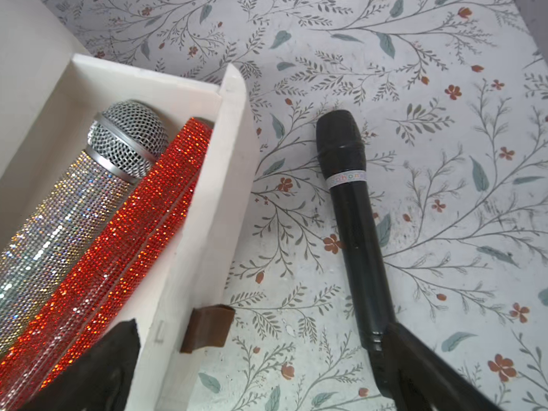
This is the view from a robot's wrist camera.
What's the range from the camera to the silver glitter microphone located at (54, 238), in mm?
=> 152 millimetres
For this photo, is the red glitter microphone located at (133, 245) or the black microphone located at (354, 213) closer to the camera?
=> The red glitter microphone
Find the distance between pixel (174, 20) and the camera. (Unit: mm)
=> 345 millimetres
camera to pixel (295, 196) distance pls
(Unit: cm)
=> 28.0 centimetres
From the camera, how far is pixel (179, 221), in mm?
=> 171 millimetres
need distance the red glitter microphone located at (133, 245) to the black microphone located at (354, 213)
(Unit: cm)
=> 18.1 centimetres
